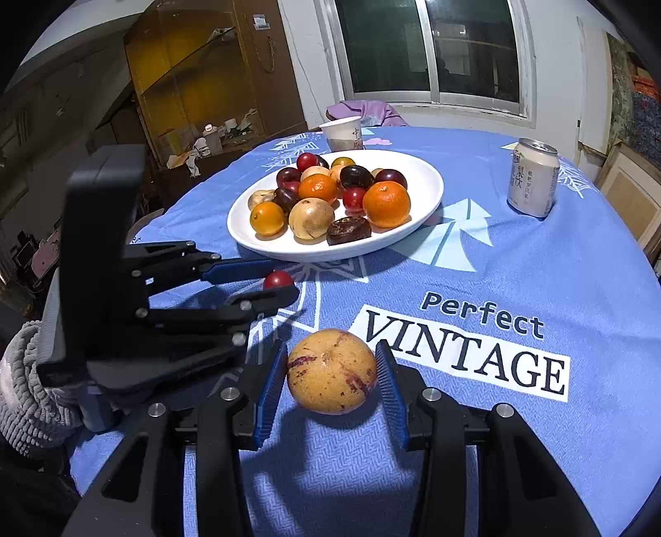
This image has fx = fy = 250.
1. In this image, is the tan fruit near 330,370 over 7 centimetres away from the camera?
yes
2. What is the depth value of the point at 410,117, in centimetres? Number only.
118.9
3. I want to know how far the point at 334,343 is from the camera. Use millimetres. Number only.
112
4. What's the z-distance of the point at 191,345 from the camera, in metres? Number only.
0.103
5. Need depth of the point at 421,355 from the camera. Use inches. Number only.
6.0
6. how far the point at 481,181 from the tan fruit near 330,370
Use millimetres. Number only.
363
